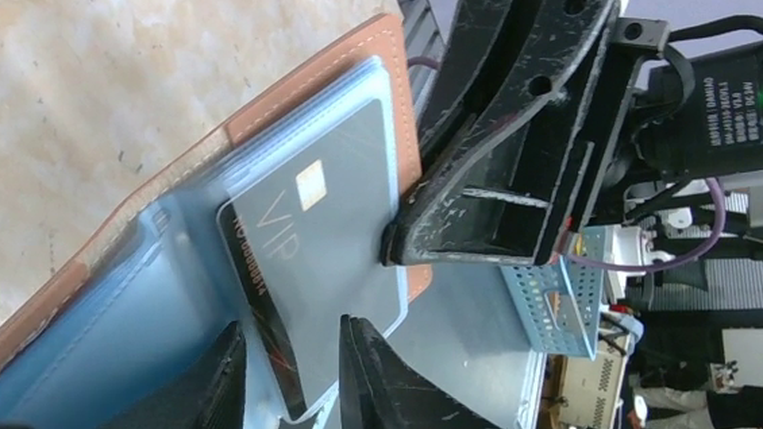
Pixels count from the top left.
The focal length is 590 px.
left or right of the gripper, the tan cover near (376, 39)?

right

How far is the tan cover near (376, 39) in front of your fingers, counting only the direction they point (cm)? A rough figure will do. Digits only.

5

